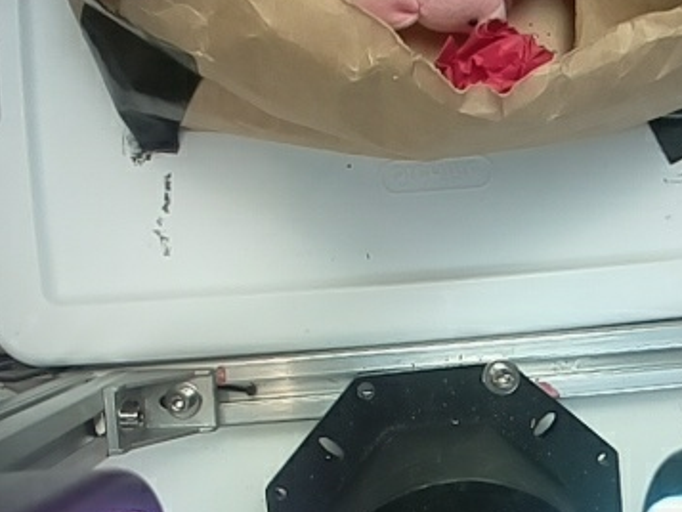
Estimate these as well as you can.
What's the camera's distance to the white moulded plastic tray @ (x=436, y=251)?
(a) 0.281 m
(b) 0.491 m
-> a
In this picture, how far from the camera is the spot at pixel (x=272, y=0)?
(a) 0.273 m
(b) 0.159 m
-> b
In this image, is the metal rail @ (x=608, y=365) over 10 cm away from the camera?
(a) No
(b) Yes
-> b
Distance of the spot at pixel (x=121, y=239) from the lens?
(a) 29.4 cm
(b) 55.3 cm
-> a
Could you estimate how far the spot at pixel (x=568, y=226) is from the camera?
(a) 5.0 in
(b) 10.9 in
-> b
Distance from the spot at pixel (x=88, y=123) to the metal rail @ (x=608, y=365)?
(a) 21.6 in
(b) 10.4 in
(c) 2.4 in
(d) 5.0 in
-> b
